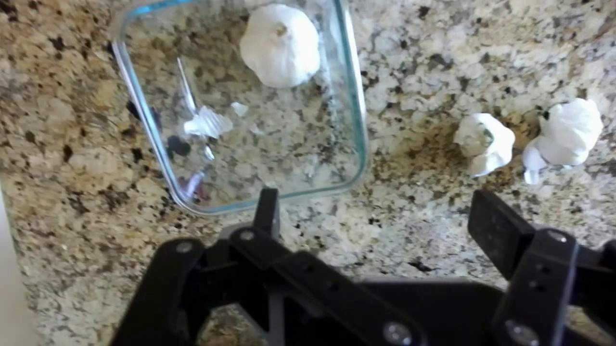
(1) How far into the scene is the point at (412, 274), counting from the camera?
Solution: 385 millimetres.
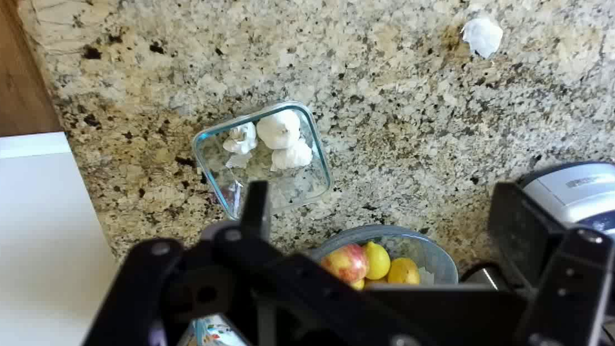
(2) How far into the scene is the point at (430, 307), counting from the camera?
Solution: 91 millimetres.
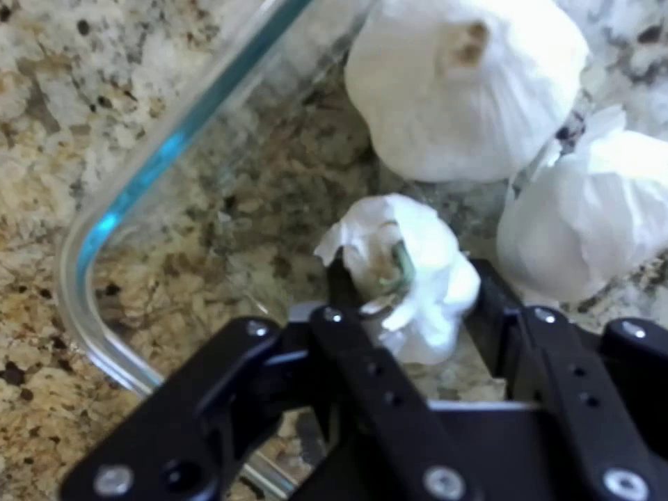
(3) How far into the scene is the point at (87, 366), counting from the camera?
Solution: 204 millimetres.
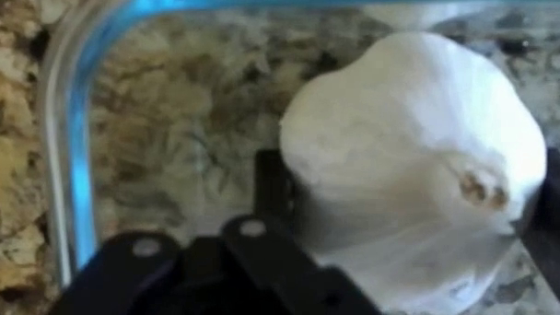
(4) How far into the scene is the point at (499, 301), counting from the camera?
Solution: 189 millimetres.
